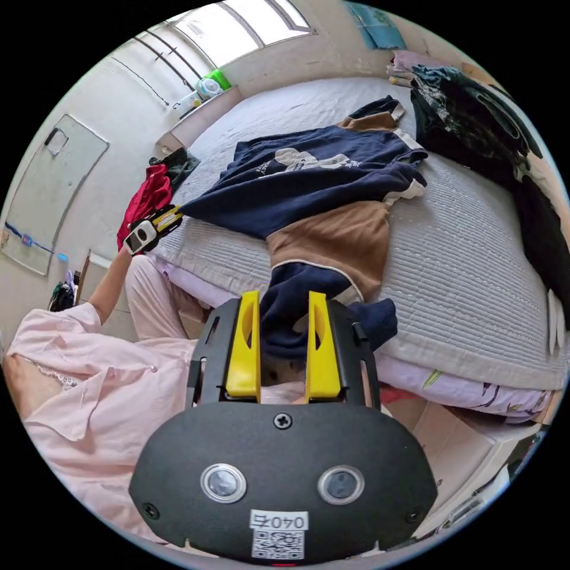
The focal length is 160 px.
Please tell me the depth of the spot at (361, 419) as seen from the camera. Answer in meters. Leave out the unit. 0.042
please estimate depth for the spot at (249, 397)
Answer in meters. Leave out the unit. 0.058
Determine whether the spot at (339, 410) is positioned at a distance of less than 0.02 metres from the camera. Yes or no? no
